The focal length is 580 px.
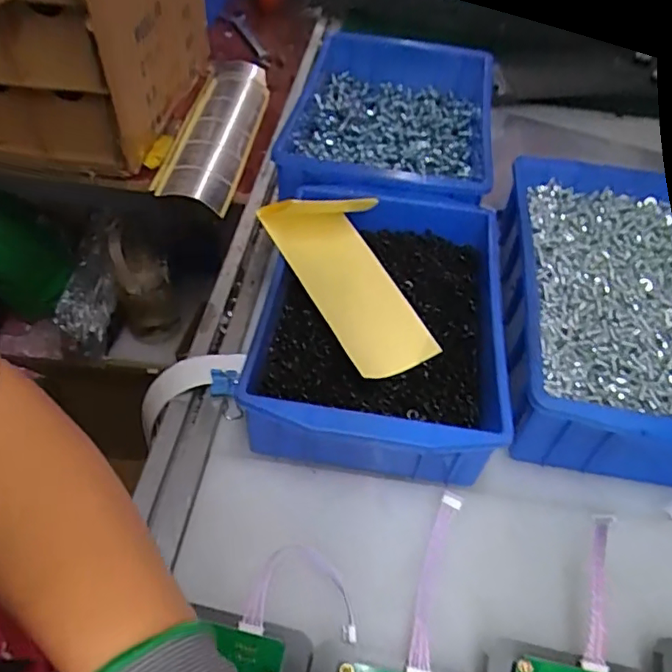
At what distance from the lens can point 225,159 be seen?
679 millimetres

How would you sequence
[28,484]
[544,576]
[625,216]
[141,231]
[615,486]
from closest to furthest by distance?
[28,484] < [544,576] < [615,486] < [625,216] < [141,231]

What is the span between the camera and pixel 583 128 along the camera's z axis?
73.6cm

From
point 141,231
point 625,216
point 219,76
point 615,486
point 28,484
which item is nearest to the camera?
point 28,484

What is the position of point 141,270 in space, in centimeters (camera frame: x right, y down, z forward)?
(-32.5, -10.9, 97.2)

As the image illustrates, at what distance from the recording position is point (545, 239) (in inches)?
18.60

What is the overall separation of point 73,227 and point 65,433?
0.728 metres

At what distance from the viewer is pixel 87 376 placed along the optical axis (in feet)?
2.733

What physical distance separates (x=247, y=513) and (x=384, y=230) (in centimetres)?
26.3

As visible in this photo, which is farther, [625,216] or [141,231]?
[141,231]

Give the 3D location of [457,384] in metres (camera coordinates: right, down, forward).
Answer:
(0.089, 0.036, 0.426)

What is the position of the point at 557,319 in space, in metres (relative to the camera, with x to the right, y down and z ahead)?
(0.167, -0.012, 0.439)

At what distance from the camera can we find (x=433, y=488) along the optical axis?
0.405 meters

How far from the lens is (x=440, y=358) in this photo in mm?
436

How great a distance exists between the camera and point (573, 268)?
455 millimetres

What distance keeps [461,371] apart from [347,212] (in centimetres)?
15.6

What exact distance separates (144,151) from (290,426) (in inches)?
17.81

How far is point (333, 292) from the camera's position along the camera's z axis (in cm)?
49.8

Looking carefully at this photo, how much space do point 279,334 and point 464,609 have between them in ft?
0.731

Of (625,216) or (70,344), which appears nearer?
(625,216)

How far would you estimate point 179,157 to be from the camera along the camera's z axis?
696mm

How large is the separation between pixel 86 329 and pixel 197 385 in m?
0.647

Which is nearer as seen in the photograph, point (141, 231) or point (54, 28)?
point (54, 28)
